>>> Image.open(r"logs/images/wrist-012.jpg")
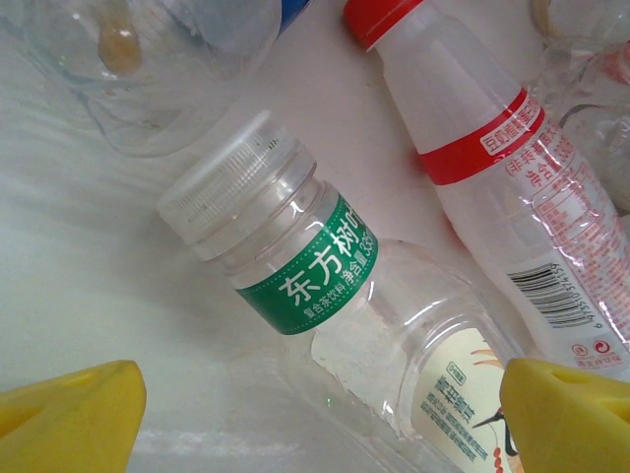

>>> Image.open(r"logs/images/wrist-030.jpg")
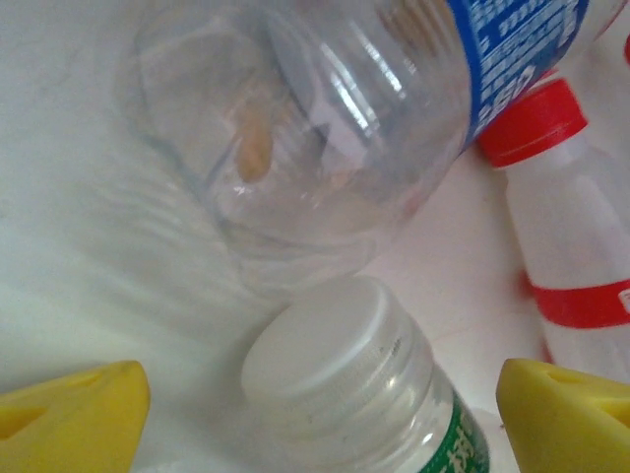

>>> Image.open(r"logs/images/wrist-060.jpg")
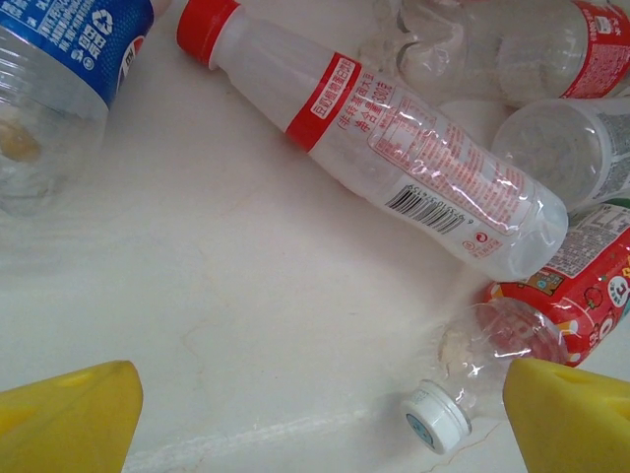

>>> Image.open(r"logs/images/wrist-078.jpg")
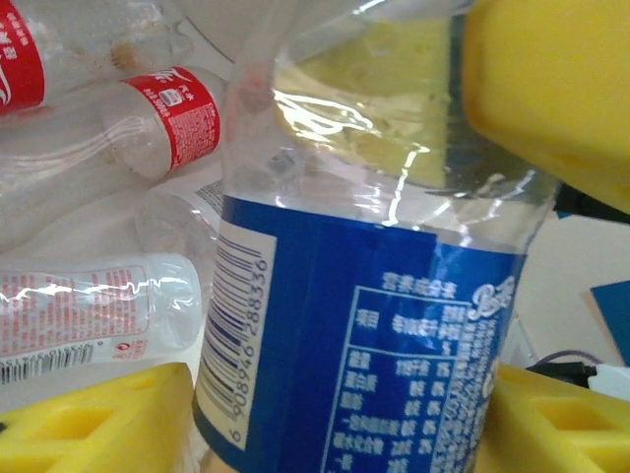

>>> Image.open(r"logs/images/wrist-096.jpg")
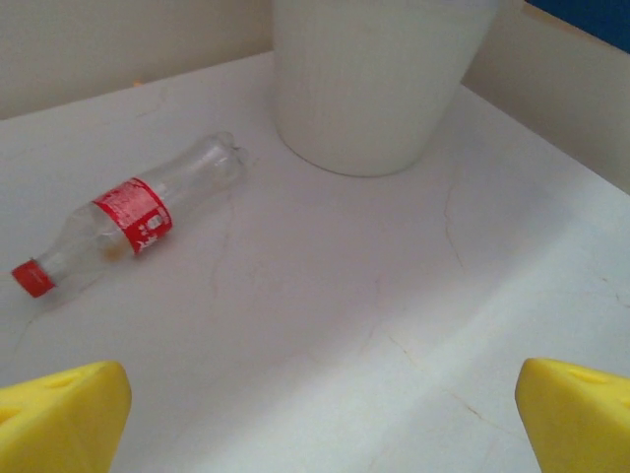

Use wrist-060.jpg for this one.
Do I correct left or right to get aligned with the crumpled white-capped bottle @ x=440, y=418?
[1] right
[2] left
1
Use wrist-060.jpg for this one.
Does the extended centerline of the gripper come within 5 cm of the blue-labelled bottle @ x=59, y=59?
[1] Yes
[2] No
2
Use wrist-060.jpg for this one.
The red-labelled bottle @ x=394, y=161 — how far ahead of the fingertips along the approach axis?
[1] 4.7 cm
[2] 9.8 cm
2
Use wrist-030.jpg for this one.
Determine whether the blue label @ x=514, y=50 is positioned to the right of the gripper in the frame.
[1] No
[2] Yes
2
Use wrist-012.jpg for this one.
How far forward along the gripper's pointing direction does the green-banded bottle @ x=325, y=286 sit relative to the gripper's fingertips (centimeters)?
1.1 cm
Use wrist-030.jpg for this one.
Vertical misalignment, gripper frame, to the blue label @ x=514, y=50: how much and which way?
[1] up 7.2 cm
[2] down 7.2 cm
1
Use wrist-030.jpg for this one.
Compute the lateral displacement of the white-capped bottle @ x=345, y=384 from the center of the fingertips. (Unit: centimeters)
right 0.4 cm
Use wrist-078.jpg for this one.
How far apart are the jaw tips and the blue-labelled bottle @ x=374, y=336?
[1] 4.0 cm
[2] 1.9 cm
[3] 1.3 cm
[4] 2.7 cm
1
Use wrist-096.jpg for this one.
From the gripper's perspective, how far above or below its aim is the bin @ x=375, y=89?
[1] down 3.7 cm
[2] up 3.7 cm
2
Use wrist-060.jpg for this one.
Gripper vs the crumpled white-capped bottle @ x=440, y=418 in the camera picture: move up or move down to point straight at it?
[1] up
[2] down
2
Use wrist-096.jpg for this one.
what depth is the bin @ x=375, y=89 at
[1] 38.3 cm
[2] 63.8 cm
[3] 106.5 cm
1
